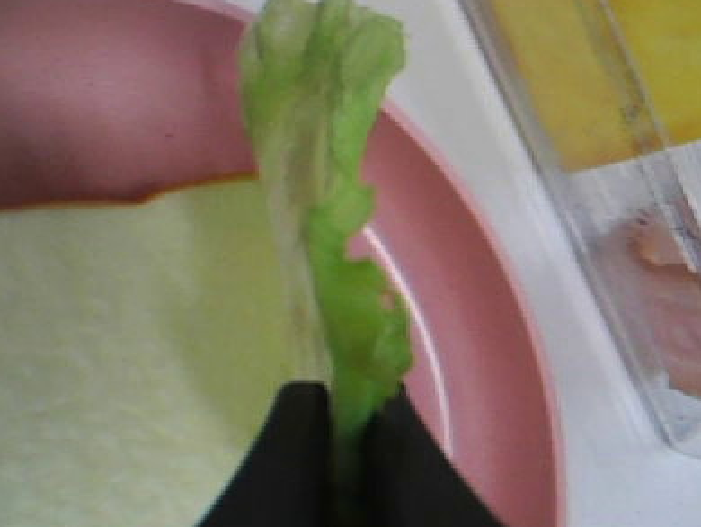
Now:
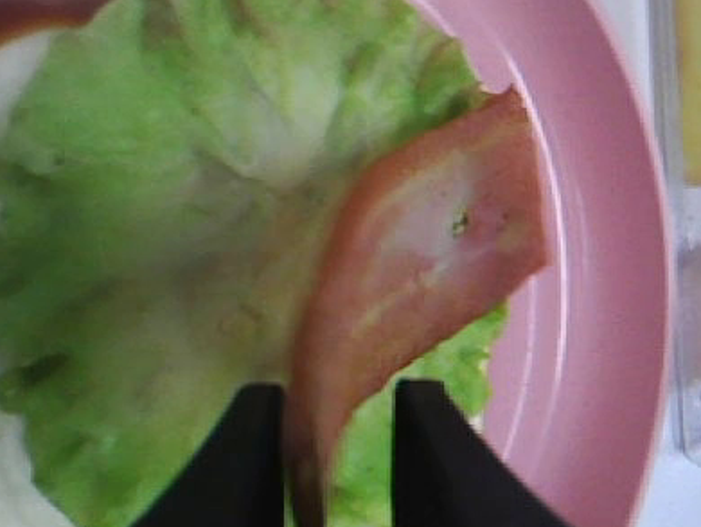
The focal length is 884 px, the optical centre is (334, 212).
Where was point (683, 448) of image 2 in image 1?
[670, 442]
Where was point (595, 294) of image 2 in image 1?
[458, 325]
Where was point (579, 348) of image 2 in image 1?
[462, 384]
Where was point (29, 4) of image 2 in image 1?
out of view
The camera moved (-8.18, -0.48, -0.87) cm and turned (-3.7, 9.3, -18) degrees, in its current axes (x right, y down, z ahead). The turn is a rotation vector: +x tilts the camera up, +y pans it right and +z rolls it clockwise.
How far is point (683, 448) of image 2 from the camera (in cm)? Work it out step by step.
Match in image 1: (670, 442)
Lens distortion: small
Corrected for the turn = (670, 442) rotated by (3.7, -9.3, 18) degrees = (440, 440)
Disparity in x = 440 − 683 = -243 px
Pixels from centre = 440 − 334 = 106 px
Depth = (focal length × move right − pixels from centre × move ahead) / disparity = (884 × (-8.18) − 106 × (-0.87)) / (-243) = (-7231.12 − (-92.22)) / (-243) = -7138.9 / (-243) = 29.4 cm
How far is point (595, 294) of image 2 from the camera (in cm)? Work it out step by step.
Match in image 1: (458, 325)
Lens distortion: small
Corrected for the turn = (458, 325) rotated by (3.7, -9.3, 18) degrees = (284, 278)
Disparity in x = 284 − 595 = -311 px
Pixels from centre = 284 − 334 = -50 px
Depth = (focal length × move right − pixels from centre × move ahead) / disparity = (884 × (-8.18) − (-50) × (-0.87)) / (-311) = (-7231.12 − 43.5) / (-311) = -7274.62 / (-311) = 23.4 cm
